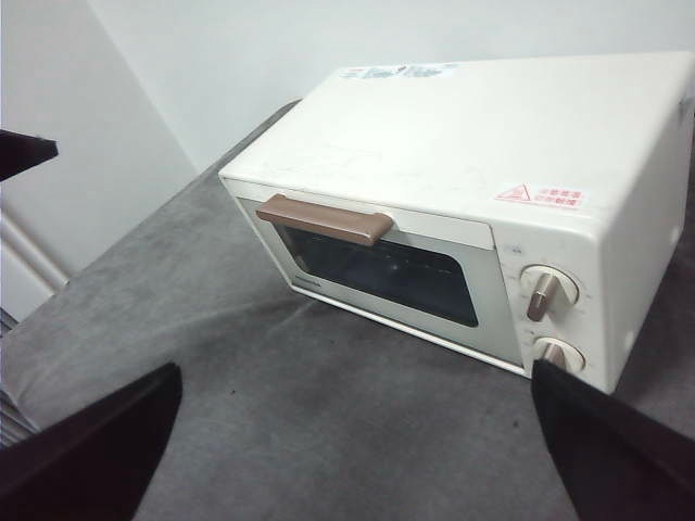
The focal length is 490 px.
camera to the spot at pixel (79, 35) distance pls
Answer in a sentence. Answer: The spot at pixel (79, 35) sits about 130.4 cm away.
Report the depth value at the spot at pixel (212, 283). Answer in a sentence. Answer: I'd say 70.8 cm.
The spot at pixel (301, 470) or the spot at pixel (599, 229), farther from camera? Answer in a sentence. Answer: The spot at pixel (301, 470) is further away.
